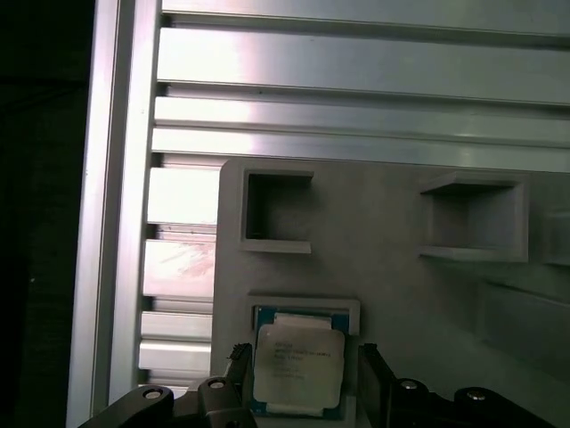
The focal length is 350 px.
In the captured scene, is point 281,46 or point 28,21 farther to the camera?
point 28,21

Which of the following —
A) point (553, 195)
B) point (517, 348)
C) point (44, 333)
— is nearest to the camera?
point (517, 348)

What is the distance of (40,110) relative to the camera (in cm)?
102.7

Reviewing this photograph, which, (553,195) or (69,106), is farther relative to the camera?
(69,106)

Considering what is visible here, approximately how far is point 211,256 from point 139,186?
0.182ft

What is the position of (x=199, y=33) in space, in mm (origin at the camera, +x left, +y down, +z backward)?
(48, -105, -198)

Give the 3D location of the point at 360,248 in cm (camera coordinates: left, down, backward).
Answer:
(-4.1, 1.6, -18.8)

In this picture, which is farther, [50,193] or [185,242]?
[50,193]

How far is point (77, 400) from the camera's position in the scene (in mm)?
190

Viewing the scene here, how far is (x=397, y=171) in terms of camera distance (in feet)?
0.623

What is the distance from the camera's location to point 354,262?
0.616 ft

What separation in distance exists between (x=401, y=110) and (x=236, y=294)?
0.137 meters

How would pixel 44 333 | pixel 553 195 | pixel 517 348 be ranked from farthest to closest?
pixel 44 333 → pixel 553 195 → pixel 517 348

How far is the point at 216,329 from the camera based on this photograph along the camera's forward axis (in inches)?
7.30

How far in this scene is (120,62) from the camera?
0.197 metres

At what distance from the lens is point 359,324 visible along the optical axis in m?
0.186

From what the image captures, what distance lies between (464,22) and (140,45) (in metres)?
0.184

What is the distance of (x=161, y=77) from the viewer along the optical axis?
198 millimetres

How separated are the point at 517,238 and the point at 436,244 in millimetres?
41

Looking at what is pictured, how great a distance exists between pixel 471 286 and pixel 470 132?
0.281 ft

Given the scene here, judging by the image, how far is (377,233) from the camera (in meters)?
0.188

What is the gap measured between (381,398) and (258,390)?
78mm

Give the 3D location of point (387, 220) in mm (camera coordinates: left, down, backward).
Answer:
(-56, 1, -189)
